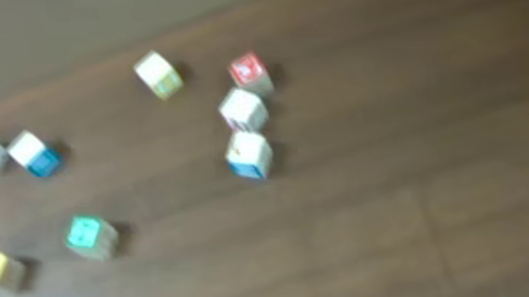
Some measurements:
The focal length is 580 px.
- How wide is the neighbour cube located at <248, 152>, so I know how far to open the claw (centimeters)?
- 4.1 cm
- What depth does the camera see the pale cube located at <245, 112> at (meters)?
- 0.551 m
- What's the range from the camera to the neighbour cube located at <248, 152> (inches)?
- 20.8 in
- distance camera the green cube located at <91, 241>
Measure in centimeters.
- 51.9 cm
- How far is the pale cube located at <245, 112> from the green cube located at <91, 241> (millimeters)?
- 184 mm
